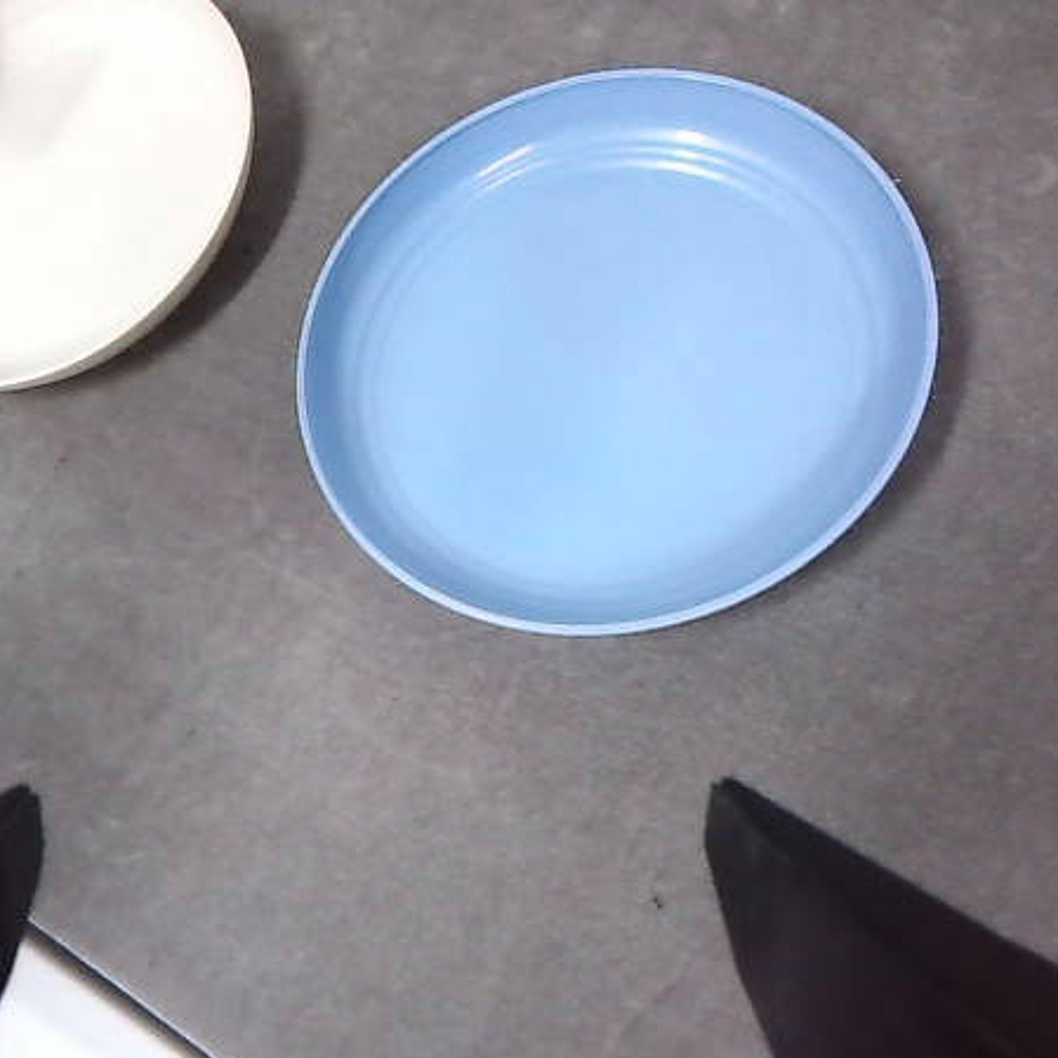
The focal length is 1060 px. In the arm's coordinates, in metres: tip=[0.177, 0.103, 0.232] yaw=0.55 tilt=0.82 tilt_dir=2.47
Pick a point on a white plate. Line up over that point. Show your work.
White plate: pixel (17, 229)
Spot straight below the gripper: (617, 930)
Error right in the image ~ -0.226 m
Error up in the image ~ 0.280 m
Image right, in the arm's axes = (cos(yaw), sin(yaw)) = (cos(0.55), sin(0.55)) = (0.853, 0.523)
Image up, in the arm's axes = (-sin(yaw), cos(yaw)) = (-0.523, 0.853)
Move = error right * image right + error up * image up = -0.226 * (0.853, 0.523) + 0.280 * (-0.523, 0.853) = (-0.339, 0.121) m
Goal = tip + move = (0.177, 0.103) + (-0.339, 0.121) = (-0.162, 0.224) m
Distance to move = sqrt((-0.339)**2 + 0.121**2) = 0.360 m
Lined up to begin with (within 0.02 m)? 0.360 >= 0.02, so no
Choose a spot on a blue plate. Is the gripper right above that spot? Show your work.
Blue plate: pixel (620, 342)
Spot straight below the gripper: (617, 930)
Error right in the image ~ 0.017 m
Error up in the image ~ 0.187 m
Image right, in the arm's axes = (cos(yaw), sin(yaw)) = (cos(0.55), sin(0.55)) = (0.853, 0.523)
Image up, in the arm's axes = (-sin(yaw), cos(yaw)) = (-0.523, 0.853)
Move = error right * image right + error up * image up = 0.017 * (0.853, 0.523) + 0.187 * (-0.523, 0.853) = (-0.083, 0.168) m
Goal = tip + move = (0.177, 0.103) + (-0.083, 0.168) = (0.094, 0.271) m
Distance to move = sqrt((-0.083)**2 + 0.168**2) = 0.187 m
Lined up (within 0.02 m)? 0.187 >= 0.02, so no
